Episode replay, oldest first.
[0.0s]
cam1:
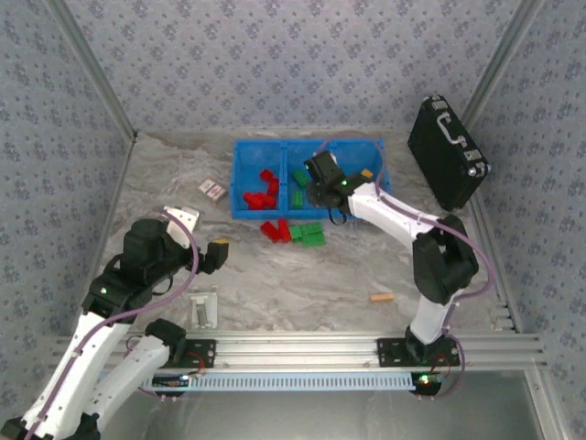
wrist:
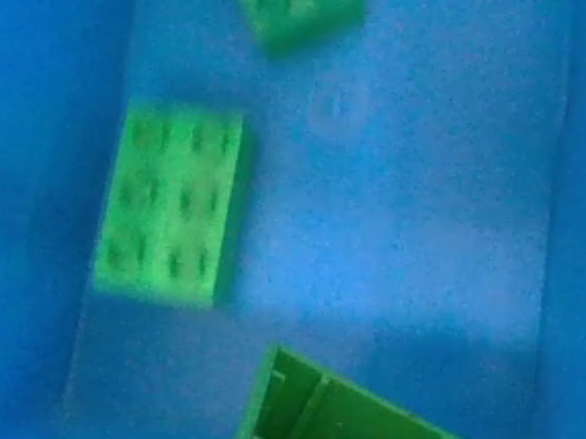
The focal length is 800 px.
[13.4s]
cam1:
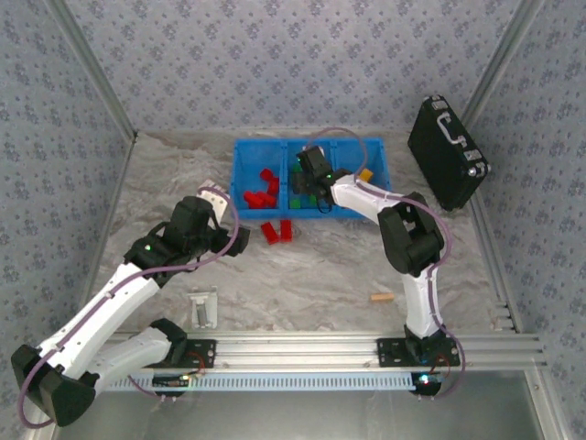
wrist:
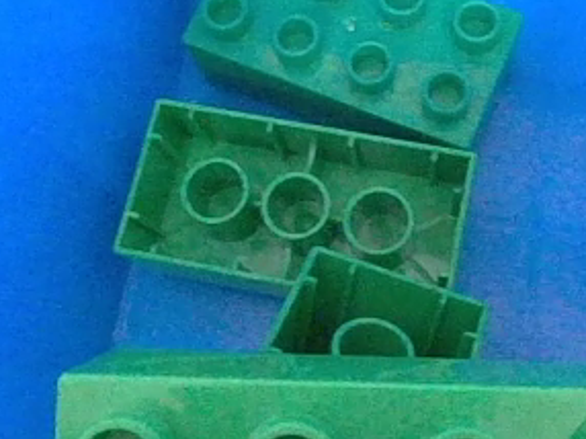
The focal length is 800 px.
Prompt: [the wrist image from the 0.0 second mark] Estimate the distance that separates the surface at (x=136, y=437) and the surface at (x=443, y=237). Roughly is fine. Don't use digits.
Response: Ten centimetres.

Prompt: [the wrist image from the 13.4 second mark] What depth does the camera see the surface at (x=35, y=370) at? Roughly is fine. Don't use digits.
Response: Fifteen centimetres.

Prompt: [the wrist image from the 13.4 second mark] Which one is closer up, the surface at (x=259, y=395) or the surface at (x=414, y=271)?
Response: The surface at (x=259, y=395).

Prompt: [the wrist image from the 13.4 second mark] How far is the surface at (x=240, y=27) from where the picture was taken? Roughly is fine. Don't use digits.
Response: Seventeen centimetres.

